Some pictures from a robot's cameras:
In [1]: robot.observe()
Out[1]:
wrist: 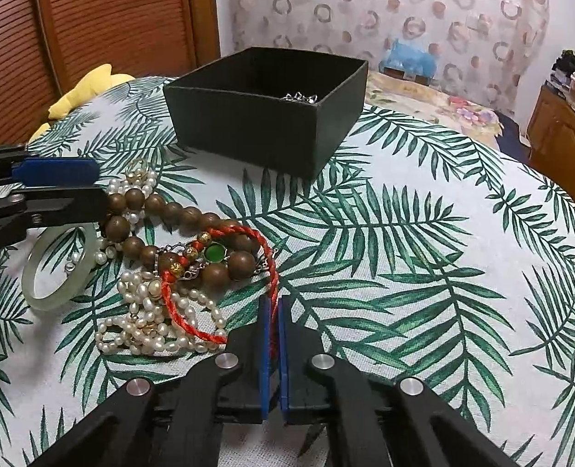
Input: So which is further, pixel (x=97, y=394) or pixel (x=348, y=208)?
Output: Pixel (x=348, y=208)
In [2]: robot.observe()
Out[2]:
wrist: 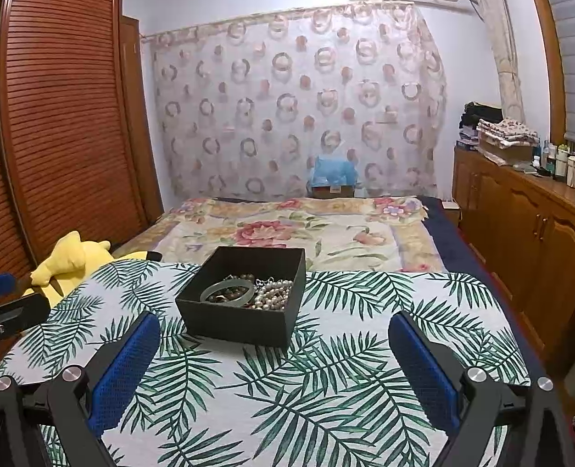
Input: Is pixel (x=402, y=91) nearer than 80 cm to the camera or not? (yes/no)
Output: No
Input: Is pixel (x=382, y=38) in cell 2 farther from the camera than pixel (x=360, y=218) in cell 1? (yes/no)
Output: Yes
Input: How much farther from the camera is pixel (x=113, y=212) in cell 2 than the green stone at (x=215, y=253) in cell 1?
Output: 103.7 cm
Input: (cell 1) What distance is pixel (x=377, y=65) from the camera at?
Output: Approximately 167.8 cm
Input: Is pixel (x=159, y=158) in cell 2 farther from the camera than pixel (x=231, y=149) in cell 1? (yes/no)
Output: Yes
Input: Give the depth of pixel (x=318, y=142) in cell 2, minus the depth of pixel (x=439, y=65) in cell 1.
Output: 60.4 cm
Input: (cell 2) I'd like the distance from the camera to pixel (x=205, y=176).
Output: Approximately 229.0 cm
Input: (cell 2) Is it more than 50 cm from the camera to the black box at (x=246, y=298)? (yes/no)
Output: No
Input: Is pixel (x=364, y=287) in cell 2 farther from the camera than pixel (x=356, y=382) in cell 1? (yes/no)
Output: Yes
